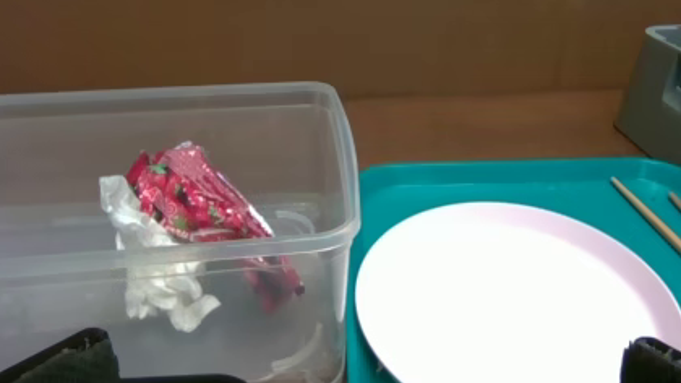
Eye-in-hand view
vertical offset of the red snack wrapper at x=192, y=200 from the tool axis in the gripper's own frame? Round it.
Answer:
The gripper should go 0.08 meters down.
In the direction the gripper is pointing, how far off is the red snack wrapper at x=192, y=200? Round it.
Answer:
0.20 meters in the pointing direction.
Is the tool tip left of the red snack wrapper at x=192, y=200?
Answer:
no
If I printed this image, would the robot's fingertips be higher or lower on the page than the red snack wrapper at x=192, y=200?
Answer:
The robot's fingertips are lower in the image.
